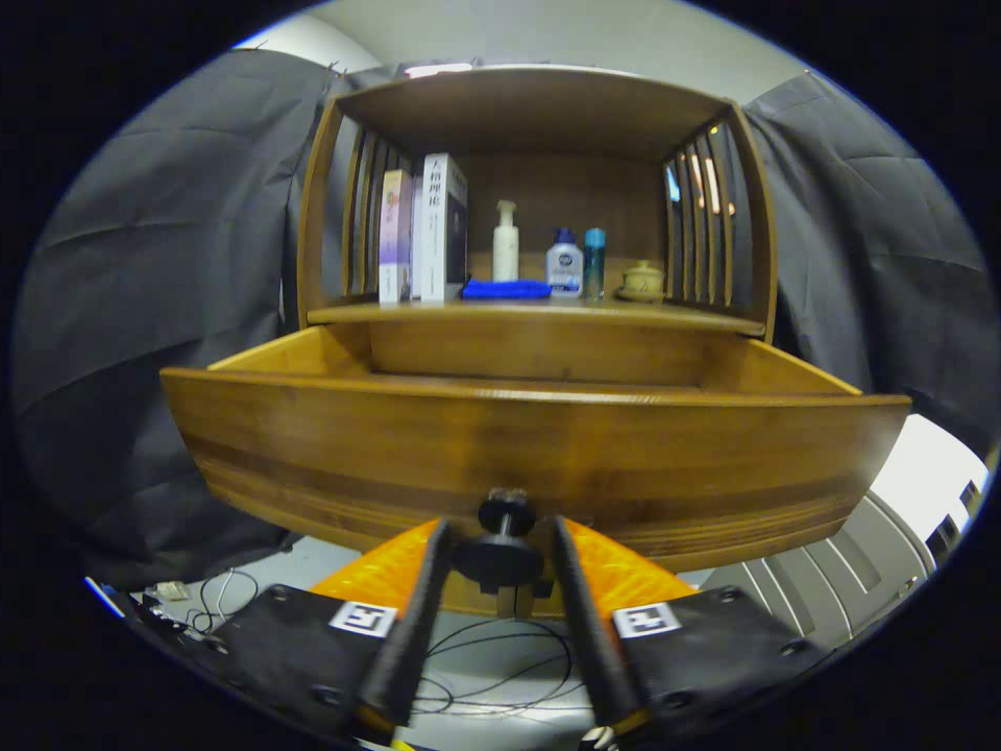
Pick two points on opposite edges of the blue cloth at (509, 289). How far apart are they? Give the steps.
Real size ≈ 13.3 cm
Edge pixels: (463, 289), (550, 289)
Apparent size = 550 − 463 = 87 px
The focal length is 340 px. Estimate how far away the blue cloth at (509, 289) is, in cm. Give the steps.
Depth = focal length × real size / apparent size = 340 × 13.3 / 87 = 52.0 cm
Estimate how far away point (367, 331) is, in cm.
44.2
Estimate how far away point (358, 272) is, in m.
0.480
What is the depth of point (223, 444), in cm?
16.4
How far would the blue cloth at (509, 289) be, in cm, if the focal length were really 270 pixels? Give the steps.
Depth = focal length × real size / apparent size = 270 × 13.3 / 87 = 41.3 cm
